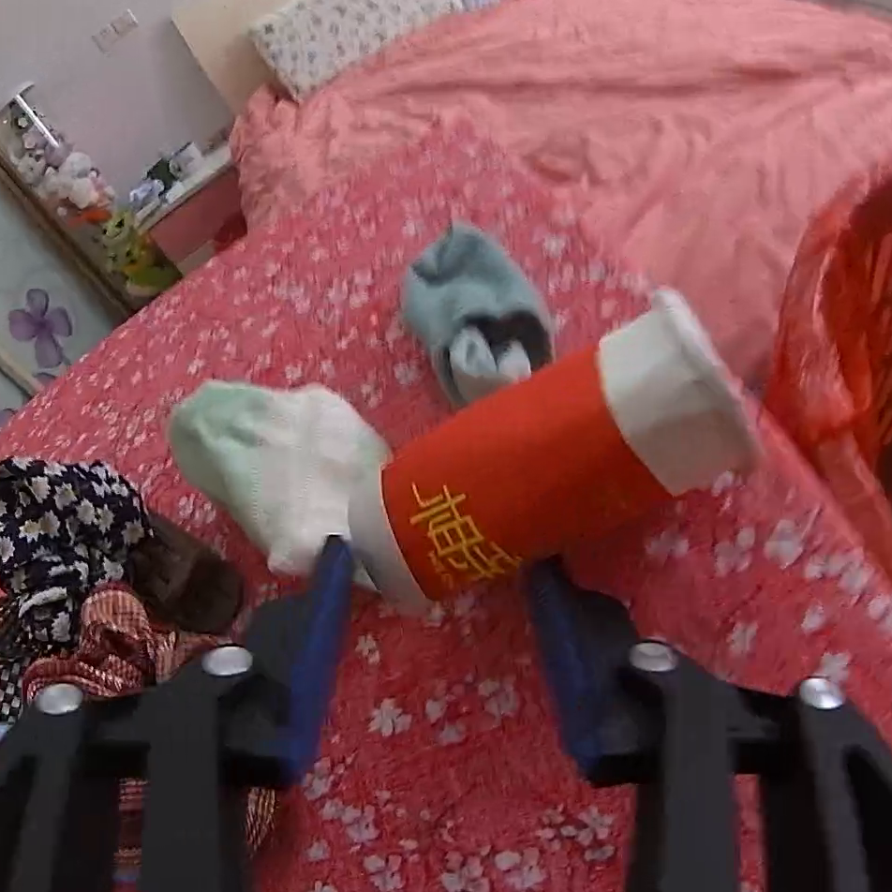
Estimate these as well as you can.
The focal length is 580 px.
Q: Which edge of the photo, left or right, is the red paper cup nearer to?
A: Right
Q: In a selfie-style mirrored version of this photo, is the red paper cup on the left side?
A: Yes
